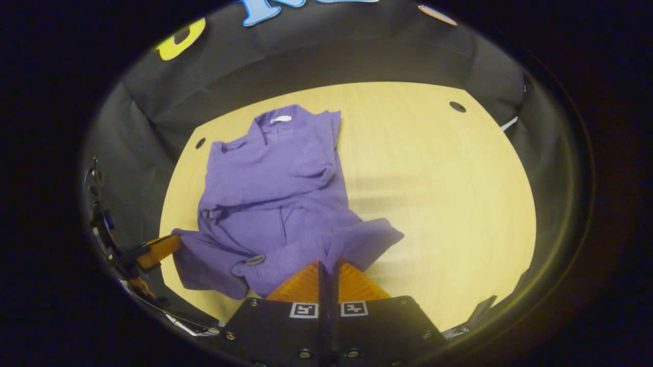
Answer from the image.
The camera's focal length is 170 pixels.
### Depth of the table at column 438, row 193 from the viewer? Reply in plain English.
Its depth is about 232 millimeters.

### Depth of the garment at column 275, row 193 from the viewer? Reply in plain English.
Its depth is about 243 millimeters.

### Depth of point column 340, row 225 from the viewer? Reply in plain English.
Its depth is about 226 millimeters.

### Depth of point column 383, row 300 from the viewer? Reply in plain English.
Its depth is about 65 millimeters.

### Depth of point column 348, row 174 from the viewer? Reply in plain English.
Its depth is about 285 millimeters.

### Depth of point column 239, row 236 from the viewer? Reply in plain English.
Its depth is about 251 millimeters.

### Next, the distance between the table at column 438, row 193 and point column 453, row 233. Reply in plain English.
approx 80 millimeters

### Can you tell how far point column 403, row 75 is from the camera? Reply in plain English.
Its depth is about 362 millimeters.

